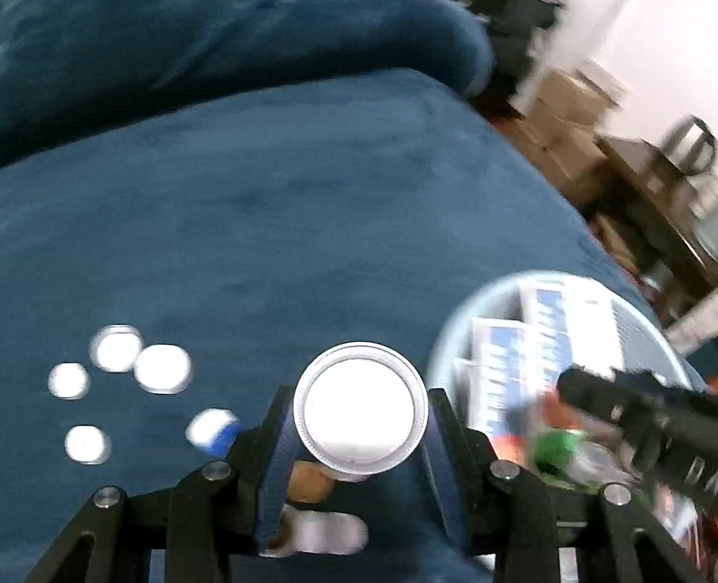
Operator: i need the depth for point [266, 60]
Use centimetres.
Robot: Around 47.5 cm
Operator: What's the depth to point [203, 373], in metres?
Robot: Around 0.277 m
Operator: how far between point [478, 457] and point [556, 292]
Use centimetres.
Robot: Around 22.8 cm
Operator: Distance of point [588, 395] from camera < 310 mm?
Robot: Yep
